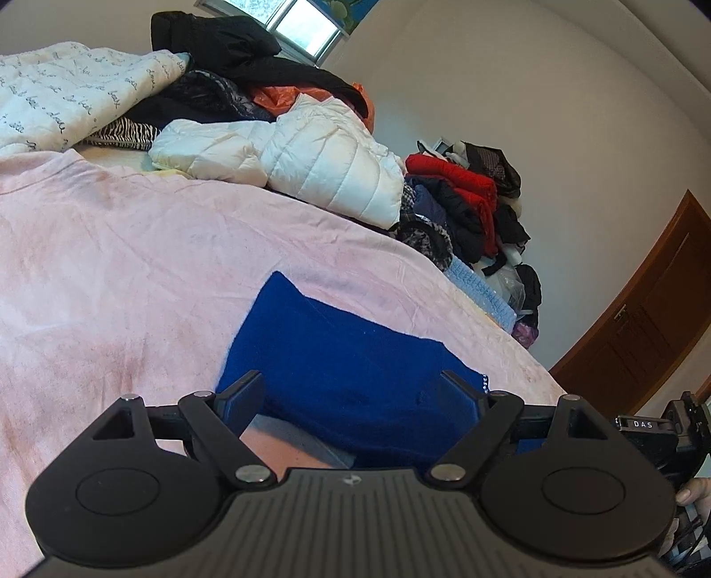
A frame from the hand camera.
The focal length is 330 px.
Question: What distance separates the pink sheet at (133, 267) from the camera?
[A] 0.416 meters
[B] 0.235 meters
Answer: [B] 0.235 meters

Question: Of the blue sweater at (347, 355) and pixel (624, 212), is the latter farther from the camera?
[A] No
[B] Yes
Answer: [B] Yes

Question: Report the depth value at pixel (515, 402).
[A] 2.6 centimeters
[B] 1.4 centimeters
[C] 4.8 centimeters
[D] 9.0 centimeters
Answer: [D] 9.0 centimeters

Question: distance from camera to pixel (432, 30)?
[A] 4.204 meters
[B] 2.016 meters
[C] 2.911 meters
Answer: [B] 2.016 meters

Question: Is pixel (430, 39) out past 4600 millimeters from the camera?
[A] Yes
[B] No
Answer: [B] No

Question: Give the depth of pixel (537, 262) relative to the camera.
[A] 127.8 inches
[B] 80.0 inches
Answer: [B] 80.0 inches

